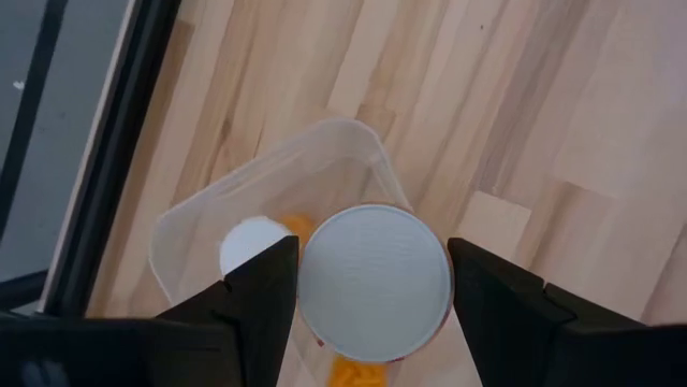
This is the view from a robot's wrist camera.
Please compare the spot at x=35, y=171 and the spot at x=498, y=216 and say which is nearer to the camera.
The spot at x=498, y=216.
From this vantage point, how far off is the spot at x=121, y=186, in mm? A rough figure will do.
Approximately 262 millimetres.
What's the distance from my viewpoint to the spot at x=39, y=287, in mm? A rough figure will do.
Approximately 262 millimetres.
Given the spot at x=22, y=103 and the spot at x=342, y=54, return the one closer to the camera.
The spot at x=342, y=54.
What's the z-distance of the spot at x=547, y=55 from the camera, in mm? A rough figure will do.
Approximately 230 millimetres.
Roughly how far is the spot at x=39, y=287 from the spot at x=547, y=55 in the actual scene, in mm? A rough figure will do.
Approximately 405 millimetres.
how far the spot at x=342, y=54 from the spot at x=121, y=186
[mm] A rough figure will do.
Approximately 193 millimetres.
